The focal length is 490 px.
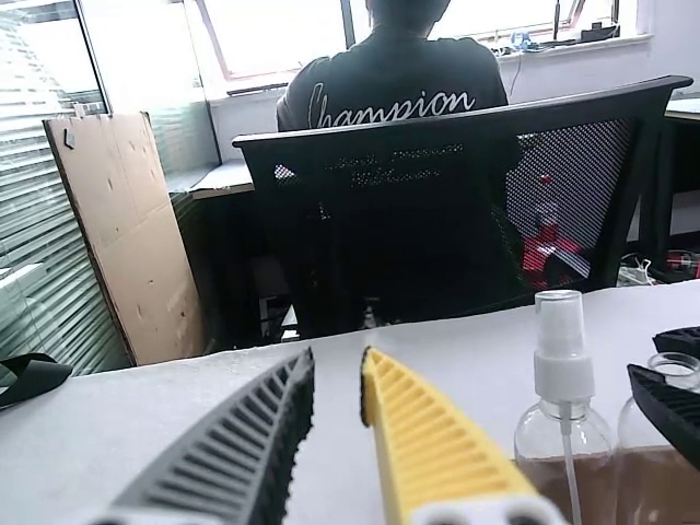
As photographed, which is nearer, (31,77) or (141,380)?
(141,380)

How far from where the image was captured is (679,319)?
0.421 metres

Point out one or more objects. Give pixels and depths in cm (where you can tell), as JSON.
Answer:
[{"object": "cardboard sheet", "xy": [120, 230], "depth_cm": 100.0}, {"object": "capped bottle", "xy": [563, 432], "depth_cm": 19.6}, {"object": "black mesh chair", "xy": [439, 208]}]

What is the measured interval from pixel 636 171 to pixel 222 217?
1227 millimetres

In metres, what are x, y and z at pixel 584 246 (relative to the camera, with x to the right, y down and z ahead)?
(0.287, -0.020, 0.608)

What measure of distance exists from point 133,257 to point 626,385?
956 millimetres

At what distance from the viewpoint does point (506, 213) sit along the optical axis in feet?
1.922

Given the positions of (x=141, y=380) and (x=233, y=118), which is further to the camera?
(x=233, y=118)

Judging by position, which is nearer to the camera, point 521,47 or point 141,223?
point 141,223

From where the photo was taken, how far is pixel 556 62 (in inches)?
71.30

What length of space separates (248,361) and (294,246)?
0.173 meters

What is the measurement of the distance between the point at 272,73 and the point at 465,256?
1.419 metres

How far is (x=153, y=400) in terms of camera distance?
43.9 centimetres

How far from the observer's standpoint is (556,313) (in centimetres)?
18.9

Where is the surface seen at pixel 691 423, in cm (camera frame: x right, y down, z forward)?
(9.7, 4.6, 14.0)

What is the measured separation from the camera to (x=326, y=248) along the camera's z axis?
0.607 m

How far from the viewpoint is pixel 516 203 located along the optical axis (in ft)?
1.903

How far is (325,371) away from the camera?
43.8 centimetres
